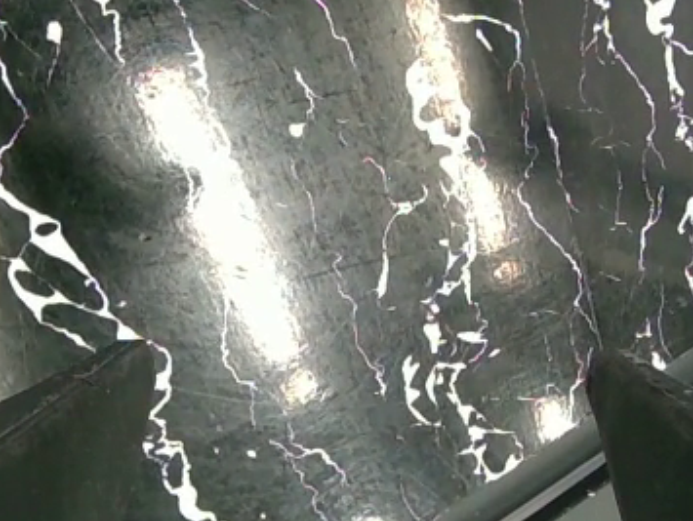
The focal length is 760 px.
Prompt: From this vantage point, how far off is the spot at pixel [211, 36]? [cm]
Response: 27.5

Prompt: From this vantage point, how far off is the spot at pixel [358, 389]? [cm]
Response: 32.9

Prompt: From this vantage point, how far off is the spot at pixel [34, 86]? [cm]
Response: 25.6

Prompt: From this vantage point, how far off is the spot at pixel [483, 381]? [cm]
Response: 35.5

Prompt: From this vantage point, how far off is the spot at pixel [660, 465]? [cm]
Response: 11.3

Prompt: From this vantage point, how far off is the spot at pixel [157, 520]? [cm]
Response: 30.5

